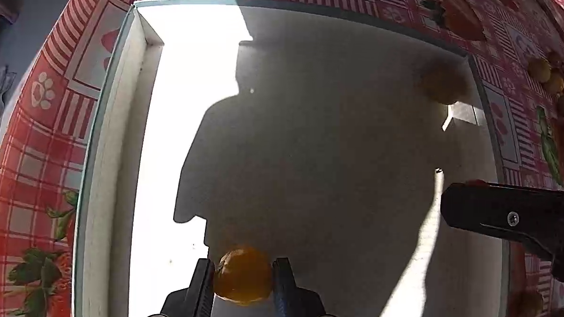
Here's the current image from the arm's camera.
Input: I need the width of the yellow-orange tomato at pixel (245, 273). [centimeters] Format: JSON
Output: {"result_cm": 2.3}
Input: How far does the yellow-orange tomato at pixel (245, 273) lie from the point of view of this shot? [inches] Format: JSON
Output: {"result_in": 4.3}
